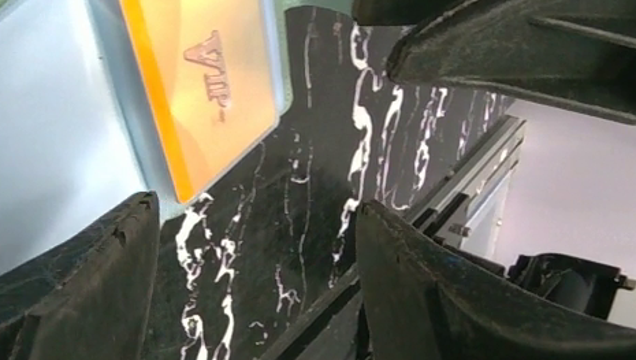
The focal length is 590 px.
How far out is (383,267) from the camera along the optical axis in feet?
0.389

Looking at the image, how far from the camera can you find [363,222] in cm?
14.0

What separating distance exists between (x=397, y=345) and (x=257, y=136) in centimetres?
12.8

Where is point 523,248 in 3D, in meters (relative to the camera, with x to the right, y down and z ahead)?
(0.260, 0.086, 0.790)

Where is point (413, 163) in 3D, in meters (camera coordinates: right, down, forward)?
(0.067, -0.012, 0.432)

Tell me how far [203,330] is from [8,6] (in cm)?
17.3

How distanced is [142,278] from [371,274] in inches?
1.95

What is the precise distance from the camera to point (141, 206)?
132 millimetres

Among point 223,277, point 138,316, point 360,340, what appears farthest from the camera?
point 360,340

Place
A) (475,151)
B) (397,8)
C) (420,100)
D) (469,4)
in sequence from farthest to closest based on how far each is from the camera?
(475,151), (420,100), (397,8), (469,4)

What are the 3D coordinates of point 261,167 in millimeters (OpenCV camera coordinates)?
(-24, -5, 253)

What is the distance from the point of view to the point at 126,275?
0.368ft

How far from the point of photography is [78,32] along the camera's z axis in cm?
13.8

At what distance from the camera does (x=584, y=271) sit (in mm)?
444

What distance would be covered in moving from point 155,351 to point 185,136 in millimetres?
93

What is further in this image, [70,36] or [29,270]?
[70,36]

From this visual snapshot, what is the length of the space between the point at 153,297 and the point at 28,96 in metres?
0.110

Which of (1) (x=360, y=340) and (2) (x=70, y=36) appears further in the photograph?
(1) (x=360, y=340)

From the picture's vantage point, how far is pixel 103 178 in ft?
0.528

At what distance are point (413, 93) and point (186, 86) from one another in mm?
235

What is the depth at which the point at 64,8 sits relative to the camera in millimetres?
133

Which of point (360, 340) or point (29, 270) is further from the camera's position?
point (360, 340)

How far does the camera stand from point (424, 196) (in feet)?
1.571
